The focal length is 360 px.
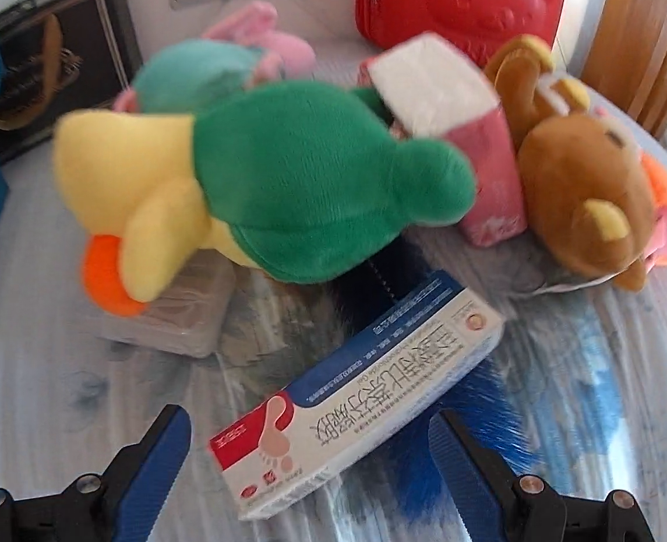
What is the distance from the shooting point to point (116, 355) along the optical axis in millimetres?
178

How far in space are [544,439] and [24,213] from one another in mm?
461

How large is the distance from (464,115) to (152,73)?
173 mm

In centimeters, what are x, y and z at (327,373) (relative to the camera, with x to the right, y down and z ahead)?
(-0.2, 4.1, 14.0)

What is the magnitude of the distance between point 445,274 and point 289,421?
0.090m

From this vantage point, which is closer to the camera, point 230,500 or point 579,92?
point 230,500

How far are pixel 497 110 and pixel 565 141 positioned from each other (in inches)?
1.97

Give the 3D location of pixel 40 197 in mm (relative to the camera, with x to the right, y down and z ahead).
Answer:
(-290, -86, 267)

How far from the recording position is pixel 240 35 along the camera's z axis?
0.198 metres

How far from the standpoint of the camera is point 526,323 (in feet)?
0.670

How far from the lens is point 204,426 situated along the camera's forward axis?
0.522ft

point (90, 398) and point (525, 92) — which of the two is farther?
point (525, 92)

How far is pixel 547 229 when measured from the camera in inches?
7.26

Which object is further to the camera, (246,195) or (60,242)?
(60,242)

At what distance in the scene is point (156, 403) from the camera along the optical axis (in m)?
0.164

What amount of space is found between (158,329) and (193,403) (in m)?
0.049

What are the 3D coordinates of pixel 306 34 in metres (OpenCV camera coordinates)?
(-0.034, -0.362, 0.458)

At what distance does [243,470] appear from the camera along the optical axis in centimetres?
12.4

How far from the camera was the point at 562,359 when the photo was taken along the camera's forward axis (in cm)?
19.0

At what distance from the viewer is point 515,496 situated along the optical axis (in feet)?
0.207

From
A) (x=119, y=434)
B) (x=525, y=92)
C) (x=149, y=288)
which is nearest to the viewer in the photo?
(x=149, y=288)

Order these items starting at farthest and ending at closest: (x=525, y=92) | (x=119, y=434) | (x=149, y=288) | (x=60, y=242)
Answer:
(x=60, y=242) > (x=525, y=92) > (x=119, y=434) > (x=149, y=288)

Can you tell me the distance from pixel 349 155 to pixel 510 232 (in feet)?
0.480
